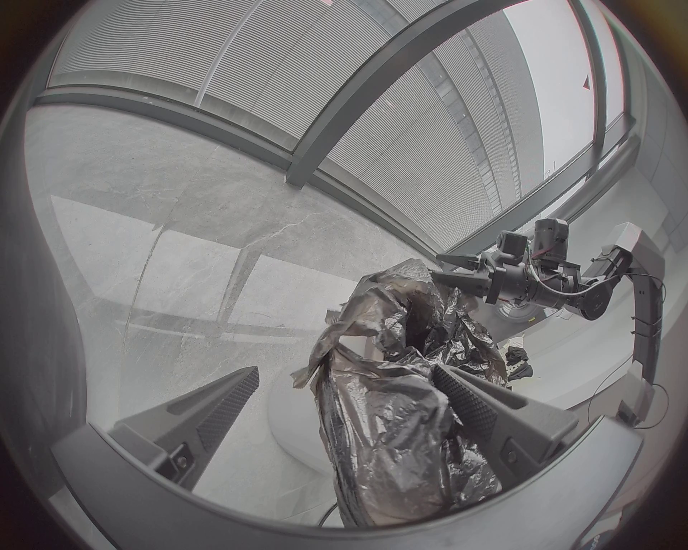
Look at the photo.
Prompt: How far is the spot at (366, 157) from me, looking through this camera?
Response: ~69.7cm

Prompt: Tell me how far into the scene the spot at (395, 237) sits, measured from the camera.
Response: ~105.7cm

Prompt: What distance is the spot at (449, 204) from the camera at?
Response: ~102.9cm

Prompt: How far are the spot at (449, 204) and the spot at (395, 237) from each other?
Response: ~42.0cm

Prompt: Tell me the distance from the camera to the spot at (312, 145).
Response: ~51.5cm

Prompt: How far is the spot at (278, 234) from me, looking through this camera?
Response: ~44.8cm

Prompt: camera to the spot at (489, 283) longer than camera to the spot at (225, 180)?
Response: no

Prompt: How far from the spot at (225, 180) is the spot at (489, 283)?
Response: ~60.4cm

